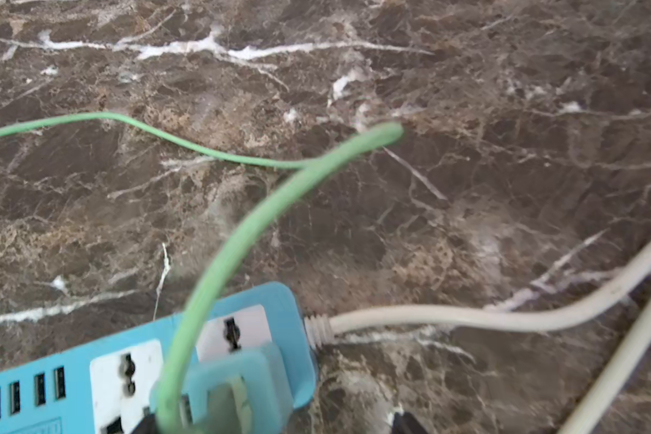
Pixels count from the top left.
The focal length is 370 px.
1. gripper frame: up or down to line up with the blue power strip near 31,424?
down
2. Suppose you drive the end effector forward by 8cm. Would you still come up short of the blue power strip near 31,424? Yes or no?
no
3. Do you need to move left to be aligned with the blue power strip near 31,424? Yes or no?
yes
